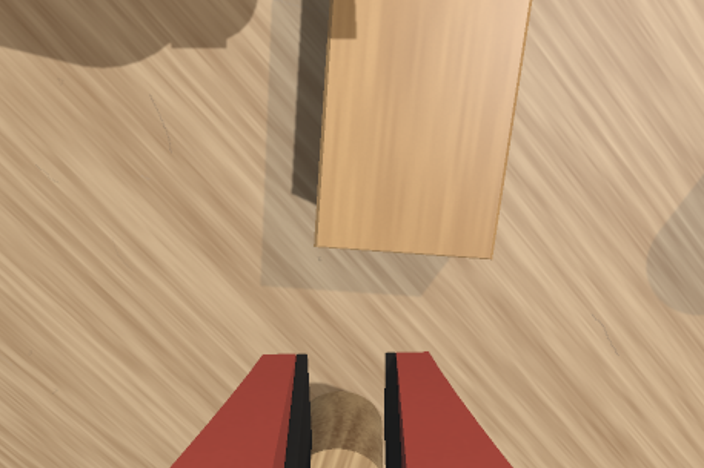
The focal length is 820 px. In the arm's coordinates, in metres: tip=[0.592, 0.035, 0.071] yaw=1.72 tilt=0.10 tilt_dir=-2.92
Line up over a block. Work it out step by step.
Block: at (421, 75)
Spot straight below the gripper: (358, 114)
Error right in the picture ≈ 0.017 m
Error up in the picture ≈ 0.011 m
Picture right, in the arm's axes = (cos(yaw), sin(yaw)) = (cos(1.72), sin(1.72)) = (-0.149, 0.989)
Picture up, in the arm's axes = (-sin(yaw), cos(yaw)) = (-0.989, -0.149)
Move = error right × picture right + error up × picture up = 0.017 × (-0.149, 0.989) + 0.011 × (-0.989, -0.149) = (-0.013, 0.015) m
Target = tip + move = (0.592, 0.035) + (-0.013, 0.015) = (0.579, 0.050) m
Distance to move = √((-0.013)² + 0.015²) = 0.01985 m
Lined up before moving (within 0.02 m)? 0.01985 < 0.02, so yes
